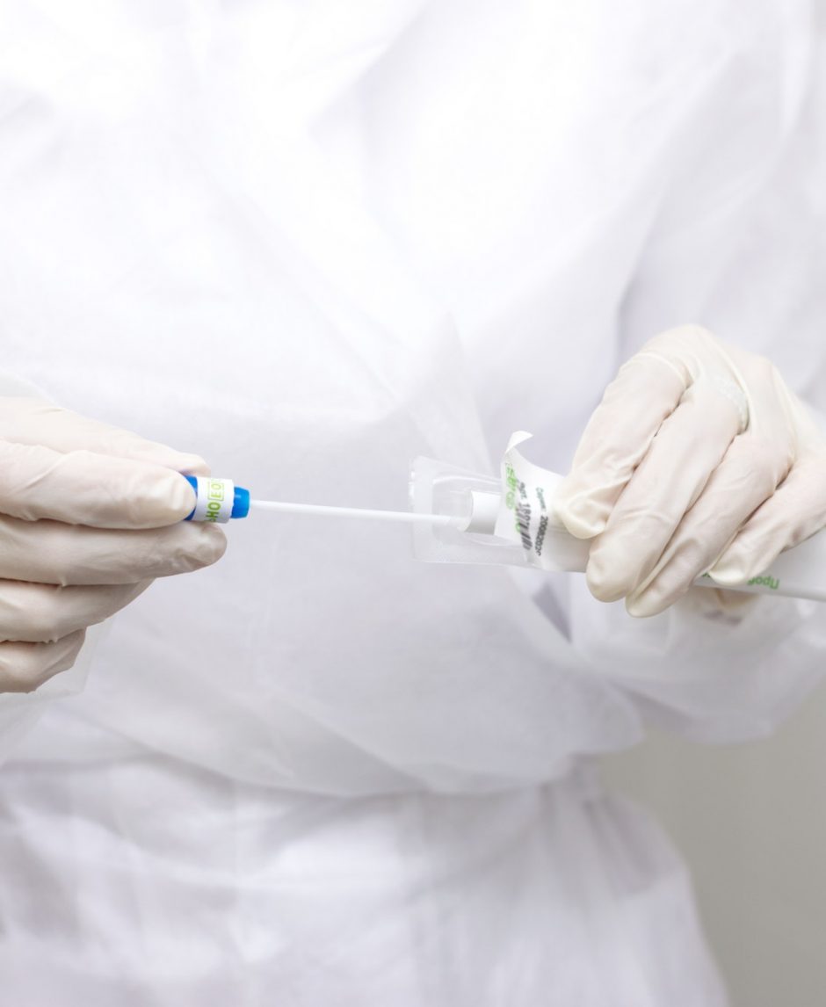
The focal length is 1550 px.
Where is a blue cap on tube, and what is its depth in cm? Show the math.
Location: (218, 499)
Endpoints: (184, 478), (249, 508)
Apparent size = √((249 - 184)² + (508 - 478)²) = 72 px
True size ≈ 2.4 cm
Depth = focal length × true size / apparent size = 1550 × 2.4 / 72 = 51.7 cm
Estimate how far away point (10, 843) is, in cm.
63.4
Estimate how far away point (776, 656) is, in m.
0.689
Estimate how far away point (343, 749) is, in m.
0.644
